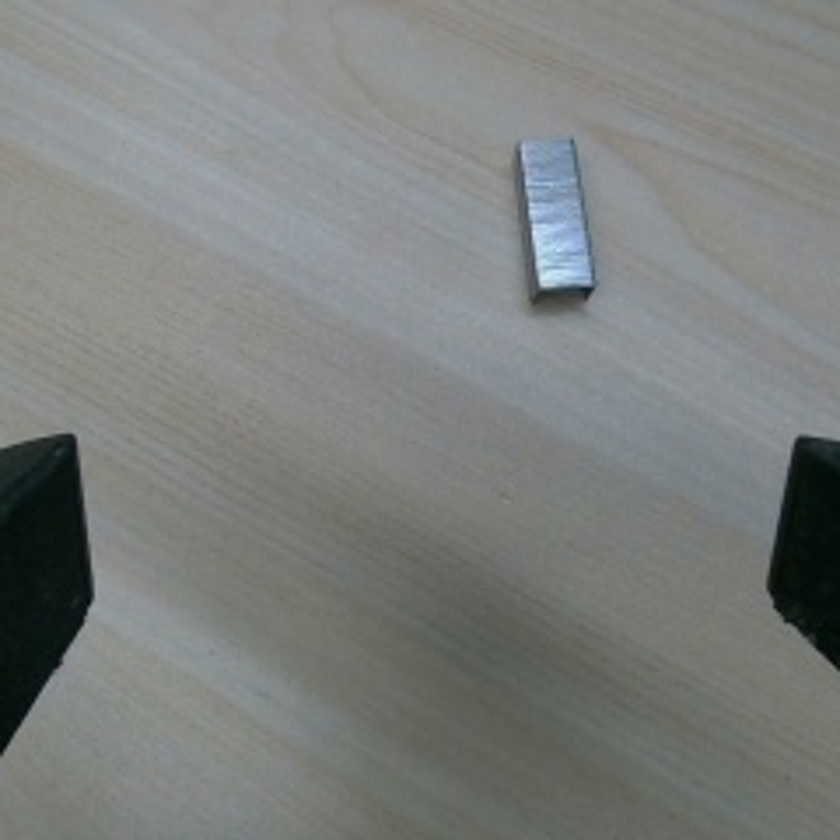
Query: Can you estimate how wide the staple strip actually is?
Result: 1.3 cm
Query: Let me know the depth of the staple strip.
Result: 16.3 cm
